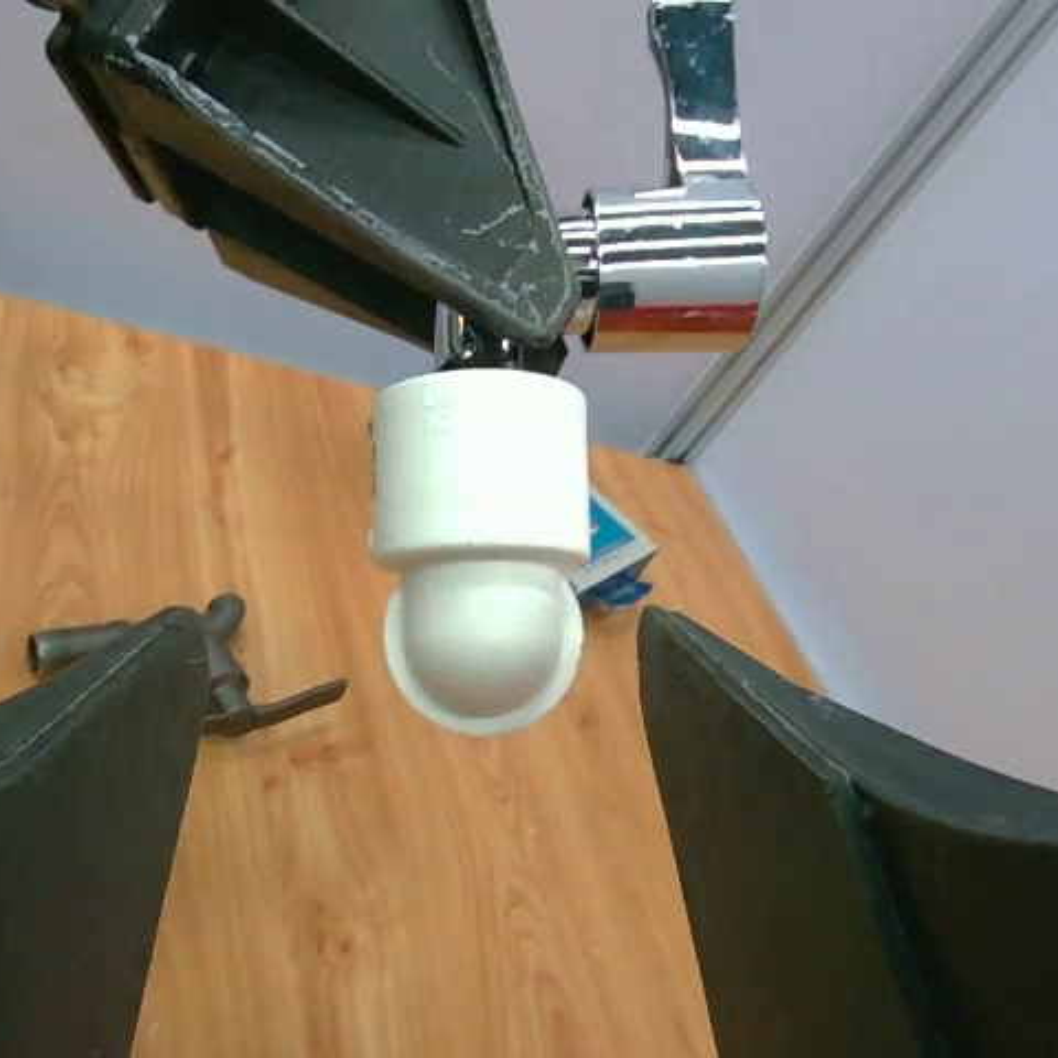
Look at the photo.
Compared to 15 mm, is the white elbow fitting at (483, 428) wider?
yes
